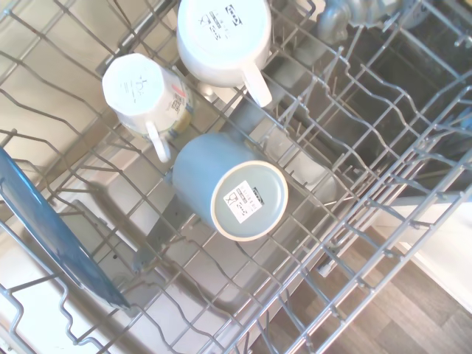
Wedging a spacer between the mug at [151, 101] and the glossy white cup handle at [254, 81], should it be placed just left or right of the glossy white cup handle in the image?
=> left
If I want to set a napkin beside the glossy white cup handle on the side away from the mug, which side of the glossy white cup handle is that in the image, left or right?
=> right
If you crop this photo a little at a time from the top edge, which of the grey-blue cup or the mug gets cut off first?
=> the mug
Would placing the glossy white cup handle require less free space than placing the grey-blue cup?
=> yes
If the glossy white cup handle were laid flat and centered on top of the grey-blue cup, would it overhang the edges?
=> no
